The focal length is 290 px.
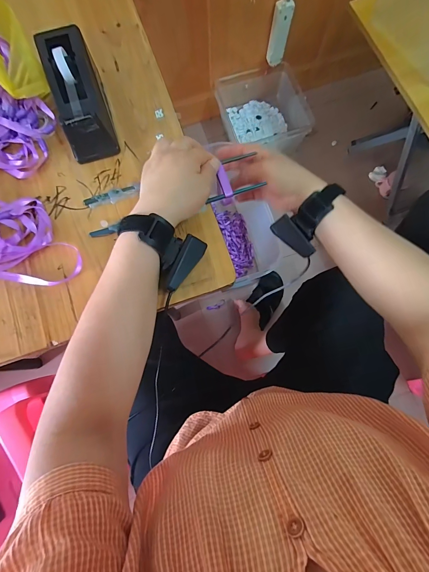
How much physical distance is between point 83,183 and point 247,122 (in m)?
1.05

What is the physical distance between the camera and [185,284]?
361 mm

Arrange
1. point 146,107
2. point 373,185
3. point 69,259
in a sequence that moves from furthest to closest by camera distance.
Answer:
point 373,185 → point 146,107 → point 69,259

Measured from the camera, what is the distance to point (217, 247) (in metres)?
0.37

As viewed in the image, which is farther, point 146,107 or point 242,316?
point 242,316

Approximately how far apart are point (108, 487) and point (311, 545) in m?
0.16

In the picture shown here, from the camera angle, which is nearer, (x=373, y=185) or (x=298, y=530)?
(x=298, y=530)

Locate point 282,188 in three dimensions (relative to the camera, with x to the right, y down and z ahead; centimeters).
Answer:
(9.6, -13.8, 41.4)

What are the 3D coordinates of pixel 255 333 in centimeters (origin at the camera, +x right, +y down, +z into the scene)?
(13.5, 15.7, 96.2)

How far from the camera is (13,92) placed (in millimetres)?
364

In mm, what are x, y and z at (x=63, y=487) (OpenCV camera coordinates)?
(-118, 157, 228)

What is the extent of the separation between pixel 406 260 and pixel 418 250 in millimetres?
16

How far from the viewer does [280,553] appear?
191 millimetres

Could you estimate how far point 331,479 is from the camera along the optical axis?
223mm

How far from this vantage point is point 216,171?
0.39 meters

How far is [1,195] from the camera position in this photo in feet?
1.27

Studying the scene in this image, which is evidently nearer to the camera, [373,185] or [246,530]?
[246,530]

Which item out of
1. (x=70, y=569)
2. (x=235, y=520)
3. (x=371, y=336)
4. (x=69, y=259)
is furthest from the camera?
(x=371, y=336)

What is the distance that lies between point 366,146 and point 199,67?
706mm

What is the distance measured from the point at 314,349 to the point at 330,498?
0.50 meters

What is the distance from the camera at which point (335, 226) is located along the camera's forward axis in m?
0.39

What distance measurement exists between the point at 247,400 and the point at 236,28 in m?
1.16

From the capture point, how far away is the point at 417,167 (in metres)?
1.01
